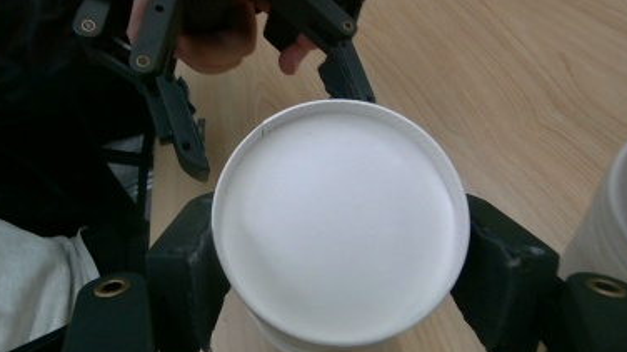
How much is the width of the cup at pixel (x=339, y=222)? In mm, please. 53
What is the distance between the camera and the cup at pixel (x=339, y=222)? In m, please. 0.078
